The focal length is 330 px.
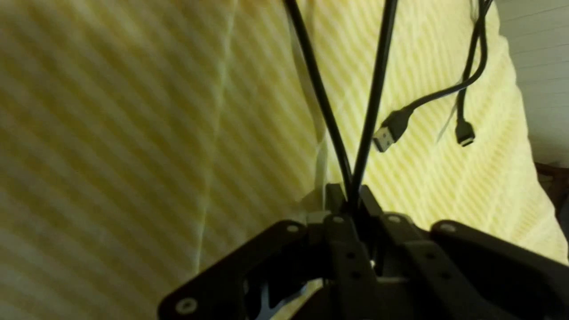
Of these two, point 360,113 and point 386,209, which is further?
point 386,209

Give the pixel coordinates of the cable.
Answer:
[376,84]

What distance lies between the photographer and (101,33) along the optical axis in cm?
11.5

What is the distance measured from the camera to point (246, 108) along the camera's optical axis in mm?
152

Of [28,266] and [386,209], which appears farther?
[386,209]

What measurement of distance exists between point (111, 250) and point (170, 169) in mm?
37

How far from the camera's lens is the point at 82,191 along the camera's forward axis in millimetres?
115

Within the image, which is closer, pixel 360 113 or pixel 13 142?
pixel 13 142

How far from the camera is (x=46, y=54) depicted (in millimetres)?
107

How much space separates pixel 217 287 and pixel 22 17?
0.10m

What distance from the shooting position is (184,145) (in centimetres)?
13.6

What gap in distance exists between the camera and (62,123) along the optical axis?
0.11 meters

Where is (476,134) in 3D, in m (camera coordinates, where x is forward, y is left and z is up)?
(0.285, -0.166, 0.023)

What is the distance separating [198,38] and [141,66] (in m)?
0.03

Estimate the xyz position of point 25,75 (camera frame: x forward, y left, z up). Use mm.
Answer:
(104, 83, 27)

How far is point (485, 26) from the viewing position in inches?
11.04

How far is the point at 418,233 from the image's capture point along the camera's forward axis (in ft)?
0.38
